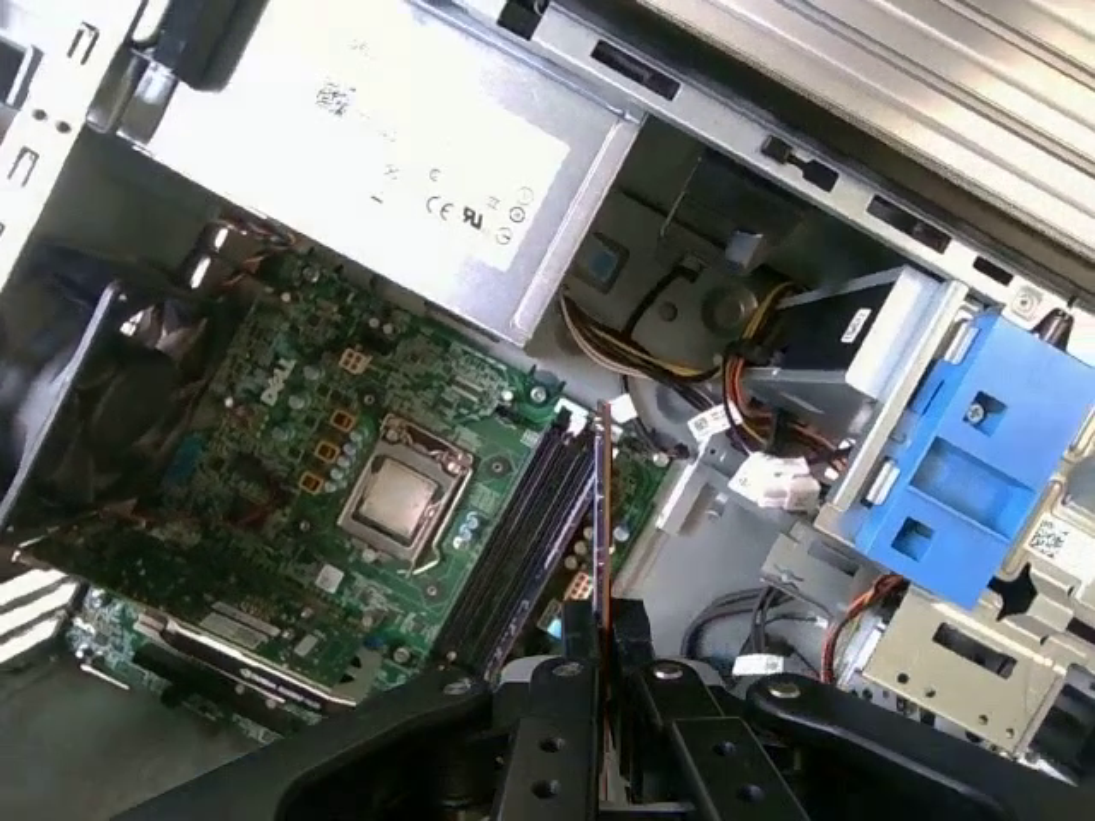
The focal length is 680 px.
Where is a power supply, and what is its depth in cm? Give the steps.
Pixel: (396, 139)
Edge pixels: (244, 53), (583, 232)
Span in pixels = √((583 − 244)² + (232 − 53)²) = 383 px
True span ≈ 11.5 cm
Depth = focal length × true span ÷ span in pixels = 680 × 11.5 ÷ 383 = 20.4 cm
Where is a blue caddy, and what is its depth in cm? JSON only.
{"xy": [967, 445], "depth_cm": 20.0}
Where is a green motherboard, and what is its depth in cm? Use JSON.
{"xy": [259, 394], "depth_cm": 35.0}
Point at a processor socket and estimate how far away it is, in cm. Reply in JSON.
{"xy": [402, 500], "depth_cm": 35.0}
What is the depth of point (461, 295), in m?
0.207
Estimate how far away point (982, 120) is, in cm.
18.6
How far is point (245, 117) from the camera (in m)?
0.202
